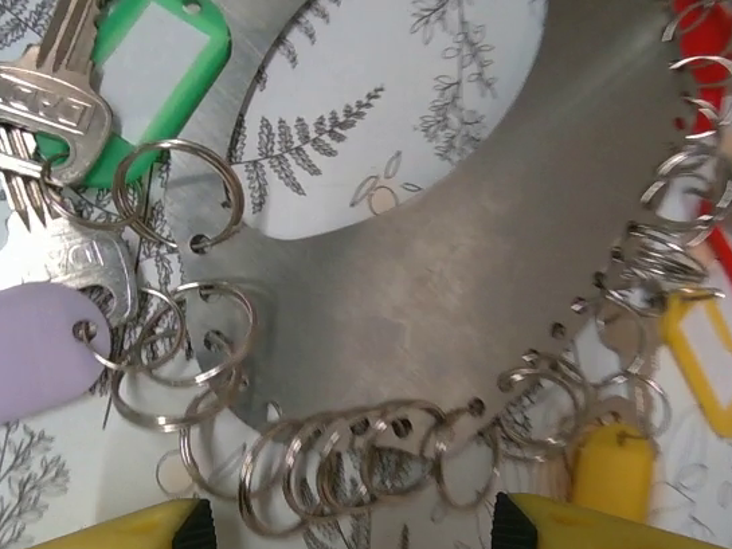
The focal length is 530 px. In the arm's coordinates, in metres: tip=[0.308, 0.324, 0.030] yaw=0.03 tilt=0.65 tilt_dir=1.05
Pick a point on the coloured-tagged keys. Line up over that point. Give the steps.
Coloured-tagged keys: pixel (35, 114)
Spot straight below the gripper: (322, 501)
Error right in the image ≈ -0.056 m
Error up in the image ≈ 0.076 m
Image right, in the arm's axes = (cos(yaw), sin(yaw)) = (cos(0.03), sin(0.03)) = (1.000, 0.030)
Image up, in the arm's axes = (-sin(yaw), cos(yaw)) = (-0.030, 1.000)
Move = error right × image right + error up × image up = -0.056 × (1.000, 0.030) + 0.076 × (-0.030, 1.000) = (-0.058, 0.074) m
Goal = tip + move = (0.308, 0.324) + (-0.058, 0.074) = (0.250, 0.398) m
Distance to move = √((-0.058)² + 0.074²) = 0.094 m
Lined up to begin with (within 0.02 m)? 0.094 ≥ 0.02, so no
